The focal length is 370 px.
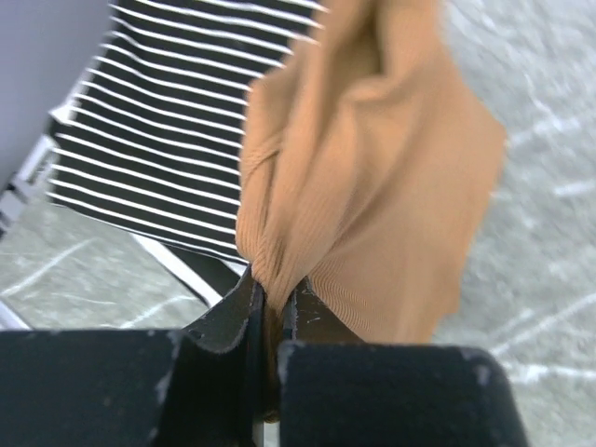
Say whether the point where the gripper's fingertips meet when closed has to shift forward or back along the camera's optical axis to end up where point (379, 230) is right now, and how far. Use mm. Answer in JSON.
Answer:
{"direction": "forward", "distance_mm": 23}

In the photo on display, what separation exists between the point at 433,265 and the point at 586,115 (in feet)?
0.510

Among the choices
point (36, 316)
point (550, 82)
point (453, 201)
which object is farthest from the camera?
point (36, 316)

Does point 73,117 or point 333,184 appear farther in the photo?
point 73,117

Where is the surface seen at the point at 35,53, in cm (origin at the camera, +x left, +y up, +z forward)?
(20.0, 13.2, 27.6)

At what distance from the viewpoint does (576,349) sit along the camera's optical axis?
25.7 centimetres

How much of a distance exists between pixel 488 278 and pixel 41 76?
38.2 centimetres

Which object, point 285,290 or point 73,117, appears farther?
point 73,117

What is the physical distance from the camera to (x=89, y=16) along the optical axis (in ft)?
0.943

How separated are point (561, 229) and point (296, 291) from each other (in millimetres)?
234

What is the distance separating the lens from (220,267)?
0.951ft

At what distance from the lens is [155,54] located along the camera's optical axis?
0.240 meters

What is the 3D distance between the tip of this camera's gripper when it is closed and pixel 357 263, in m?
0.040

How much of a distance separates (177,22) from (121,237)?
0.561ft

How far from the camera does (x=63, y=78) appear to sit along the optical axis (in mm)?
310

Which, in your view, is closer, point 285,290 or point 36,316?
point 285,290

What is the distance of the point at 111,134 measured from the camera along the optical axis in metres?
0.238

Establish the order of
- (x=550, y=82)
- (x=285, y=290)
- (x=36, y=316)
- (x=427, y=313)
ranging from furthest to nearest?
(x=36, y=316)
(x=550, y=82)
(x=427, y=313)
(x=285, y=290)

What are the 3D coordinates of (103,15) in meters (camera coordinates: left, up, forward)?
(0.158, 0.173, 0.295)

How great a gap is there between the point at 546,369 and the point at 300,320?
0.869 ft

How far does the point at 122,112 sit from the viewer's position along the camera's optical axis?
0.240 meters

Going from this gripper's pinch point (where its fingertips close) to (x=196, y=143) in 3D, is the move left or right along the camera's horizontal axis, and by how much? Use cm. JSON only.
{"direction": "left", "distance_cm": 6.0}

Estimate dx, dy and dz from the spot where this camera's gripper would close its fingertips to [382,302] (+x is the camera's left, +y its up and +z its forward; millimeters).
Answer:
(-50, -22, 39)

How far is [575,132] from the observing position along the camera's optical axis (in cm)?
24.4

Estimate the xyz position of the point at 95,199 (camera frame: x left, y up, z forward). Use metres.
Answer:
(0.133, 0.017, 0.239)

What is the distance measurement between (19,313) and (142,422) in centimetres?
38.5

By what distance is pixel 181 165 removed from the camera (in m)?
0.243
